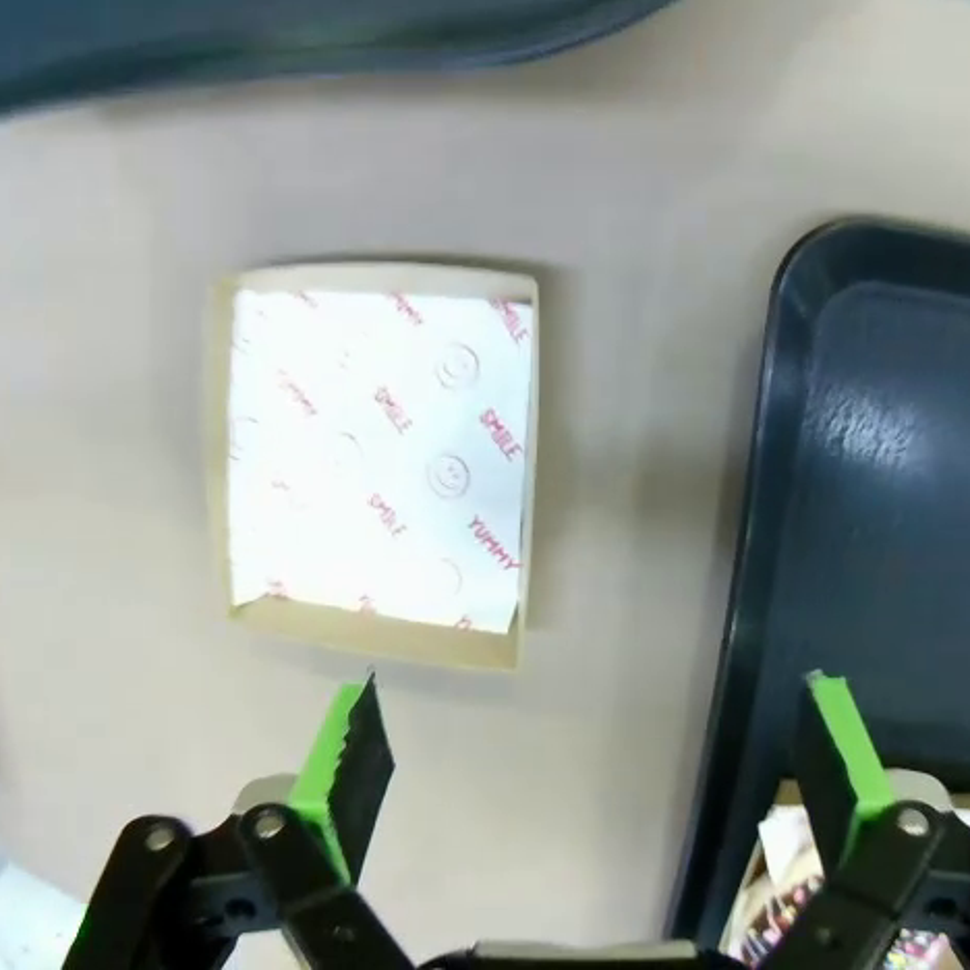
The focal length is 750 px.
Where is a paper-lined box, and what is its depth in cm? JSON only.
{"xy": [374, 405], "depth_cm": 28.8}
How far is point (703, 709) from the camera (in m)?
0.300
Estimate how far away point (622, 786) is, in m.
0.317
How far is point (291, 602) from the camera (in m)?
0.304
